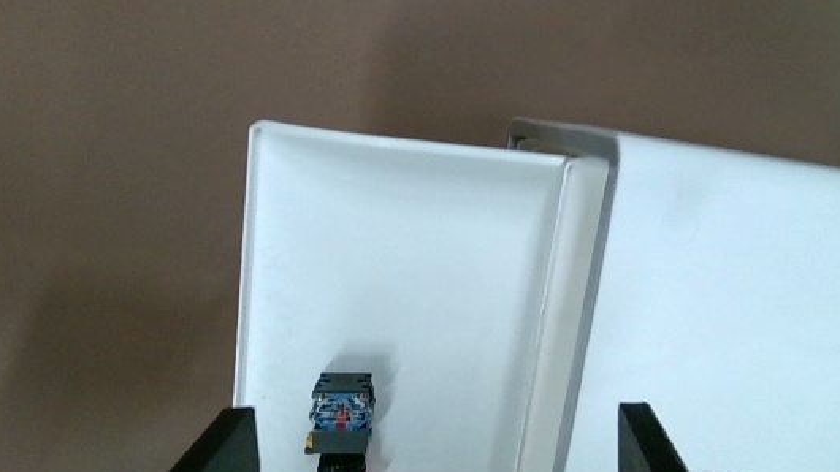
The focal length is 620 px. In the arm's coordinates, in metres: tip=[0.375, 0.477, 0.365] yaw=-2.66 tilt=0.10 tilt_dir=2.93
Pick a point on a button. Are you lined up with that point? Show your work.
Button: at (336, 436)
Spot straight below the gripper: (430, 226)
Error right in the picture: about -0.058 m
Error up in the picture: about -0.118 m
Picture right, in the arm's axes = (cos(yaw), sin(yaw)) = (cos(-2.66), sin(-2.66)) = (-0.886, -0.463)
Picture up, in the arm's axes = (-sin(yaw), cos(yaw)) = (0.463, -0.886)
Move = error right * picture right + error up * picture up = -0.058 * (-0.886, -0.463) + (-0.118) * (0.463, -0.886) = (-0.003, 0.131) m
Goal = tip + move = (0.375, 0.477) + (-0.003, 0.131) = (0.372, 0.608) m
Length of the move = sqrt((-0.003)^2 + 0.131^2) = 0.131 m
Lined up (within 0.02 m)? 0.131 >= 0.02, so no
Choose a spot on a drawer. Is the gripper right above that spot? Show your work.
Drawer: at (427, 285)
Spot straight below the gripper: (430, 226)
Error right in the picture: about -0.003 m
Error up in the picture: about -0.038 m
Picture right, in the arm's axes = (cos(yaw), sin(yaw)) = (cos(-2.66), sin(-2.66)) = (-0.886, -0.463)
Picture up, in the arm's axes = (-sin(yaw), cos(yaw)) = (0.463, -0.886)
Move = error right * picture right + error up * picture up = -0.003 * (-0.886, -0.463) + (-0.038) * (0.463, -0.886) = (-0.015, 0.035) m
Goal = tip + move = (0.375, 0.477) + (-0.015, 0.035) = (0.360, 0.512) m
Length of the move = sqrt((-0.015)^2 + 0.035^2) = 0.038 m
Lined up (within 0.02 m)? 0.038 >= 0.02, so no
